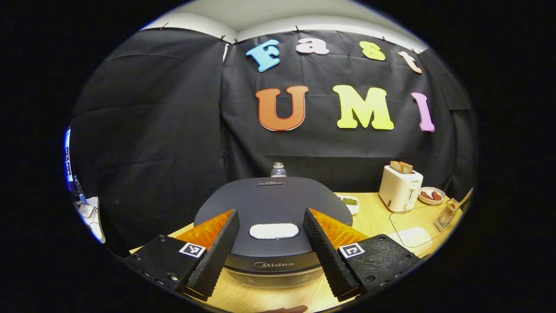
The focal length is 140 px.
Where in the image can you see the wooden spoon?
(464, 198)

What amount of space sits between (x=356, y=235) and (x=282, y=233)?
76 millimetres

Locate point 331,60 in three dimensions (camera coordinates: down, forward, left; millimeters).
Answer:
(-672, 601, -332)

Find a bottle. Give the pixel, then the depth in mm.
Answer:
(278, 169), 506 mm

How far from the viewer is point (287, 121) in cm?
72.0

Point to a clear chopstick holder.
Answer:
(445, 215)

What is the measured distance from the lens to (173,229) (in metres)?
0.542

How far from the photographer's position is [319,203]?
18.3 cm

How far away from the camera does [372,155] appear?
58.5cm

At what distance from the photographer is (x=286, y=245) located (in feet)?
0.355

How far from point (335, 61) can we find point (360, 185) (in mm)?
834

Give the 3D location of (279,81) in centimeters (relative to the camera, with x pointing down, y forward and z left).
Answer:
(-51.8, 72.1, -1.0)

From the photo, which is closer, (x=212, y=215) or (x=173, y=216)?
(x=212, y=215)

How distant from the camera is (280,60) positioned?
2.297 feet

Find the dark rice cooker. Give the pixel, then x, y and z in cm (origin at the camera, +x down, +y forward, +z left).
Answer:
(278,200), at (7.3, 19.8, -0.1)

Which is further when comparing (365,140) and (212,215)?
(365,140)

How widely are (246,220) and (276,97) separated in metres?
0.752

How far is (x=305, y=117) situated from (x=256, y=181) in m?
0.544

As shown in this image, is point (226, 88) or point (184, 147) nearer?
point (184, 147)

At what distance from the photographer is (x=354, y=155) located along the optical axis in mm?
624

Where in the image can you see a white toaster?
[399, 188]

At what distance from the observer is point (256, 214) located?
0.163 m
